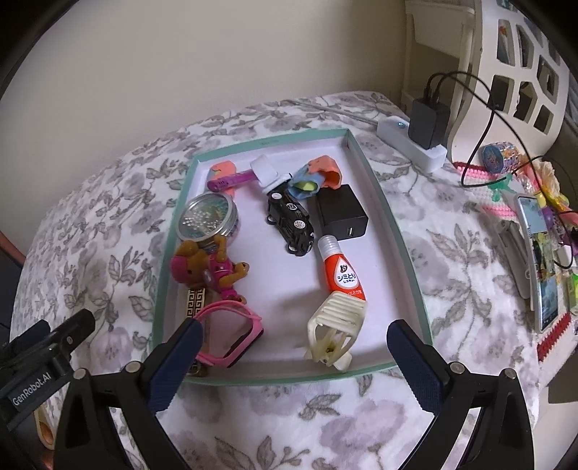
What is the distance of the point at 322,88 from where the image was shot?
421 mm

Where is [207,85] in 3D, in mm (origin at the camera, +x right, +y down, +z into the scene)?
(-196, -389, 372)

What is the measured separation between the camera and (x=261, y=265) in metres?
0.217

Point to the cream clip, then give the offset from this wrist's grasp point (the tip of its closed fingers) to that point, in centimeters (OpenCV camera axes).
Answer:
(336,325), offset (2.4, 0.5, -0.4)

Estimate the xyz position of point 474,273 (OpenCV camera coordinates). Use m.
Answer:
(0.196, 0.020, 0.181)

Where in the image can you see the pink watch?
[231, 336]

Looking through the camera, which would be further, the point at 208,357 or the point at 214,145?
the point at 214,145

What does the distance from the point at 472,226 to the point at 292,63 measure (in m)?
0.480

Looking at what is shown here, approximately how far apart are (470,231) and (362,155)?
16.5cm

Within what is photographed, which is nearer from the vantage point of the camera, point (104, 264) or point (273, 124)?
point (104, 264)

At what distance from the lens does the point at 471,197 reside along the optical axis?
0.755 feet

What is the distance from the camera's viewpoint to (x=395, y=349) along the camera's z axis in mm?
93

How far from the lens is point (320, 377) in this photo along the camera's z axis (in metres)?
0.140

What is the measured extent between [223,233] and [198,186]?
5.31 inches

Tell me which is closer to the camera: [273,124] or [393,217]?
[393,217]

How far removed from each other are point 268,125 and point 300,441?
0.446m

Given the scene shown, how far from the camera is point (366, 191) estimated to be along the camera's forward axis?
24.6 centimetres

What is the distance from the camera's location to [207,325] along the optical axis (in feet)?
0.628

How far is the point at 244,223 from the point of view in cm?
24.5
